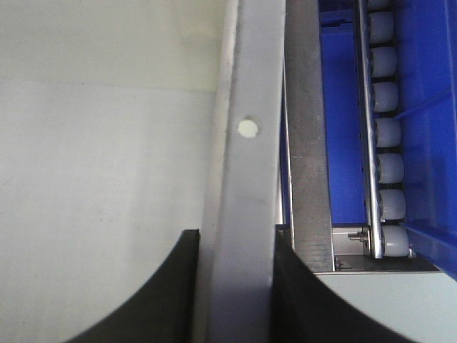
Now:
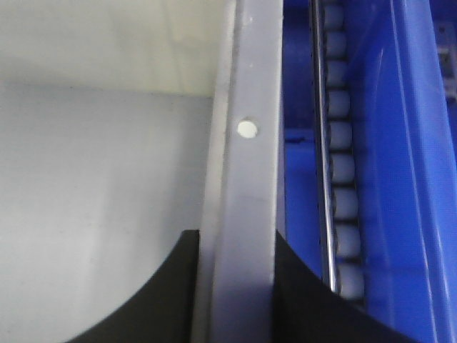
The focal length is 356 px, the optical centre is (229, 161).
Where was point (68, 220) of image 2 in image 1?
[122, 95]
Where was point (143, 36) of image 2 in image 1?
out of view
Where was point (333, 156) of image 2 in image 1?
[371, 14]
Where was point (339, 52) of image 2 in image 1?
out of view
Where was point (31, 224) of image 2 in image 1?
[92, 101]
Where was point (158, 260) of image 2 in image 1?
[204, 124]
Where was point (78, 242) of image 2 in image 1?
[134, 112]
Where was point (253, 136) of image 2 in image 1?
moved
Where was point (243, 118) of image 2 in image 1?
moved
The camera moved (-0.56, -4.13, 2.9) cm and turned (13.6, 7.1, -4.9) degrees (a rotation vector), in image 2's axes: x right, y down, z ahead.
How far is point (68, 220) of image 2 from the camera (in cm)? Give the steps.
Same point in image 1: (122, 95)
Lens distortion: small
Corrected for the turn = (122, 95) rotated by (-13.6, -7.1, 4.9) degrees = (77, 168)
Parallax in y = 168 - 220 = -52 px
Pixels from centre = 168 - 161 = 7 px
Depth = (focal length · move down - pixels from centre · move ahead) / parallax = (356 · (-4.13) - 7 · 2.9) / (-52) = (-1470.28 - 20.3) / (-52) = -1490.58 / (-52) = 28.7 cm
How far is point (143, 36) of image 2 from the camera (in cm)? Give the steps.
Same point in image 1: out of view, so can't triangulate
Depth by eye ≈ 26.3 cm
